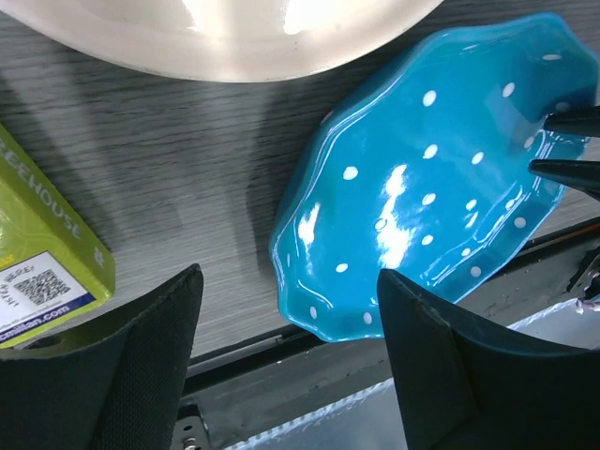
- Trimming one side off the image so that the green booklet stays in, which side goes, the left or right?
= right
- Starting from the middle of the photo, should the arm slide right or left to avoid the green booklet?
= right
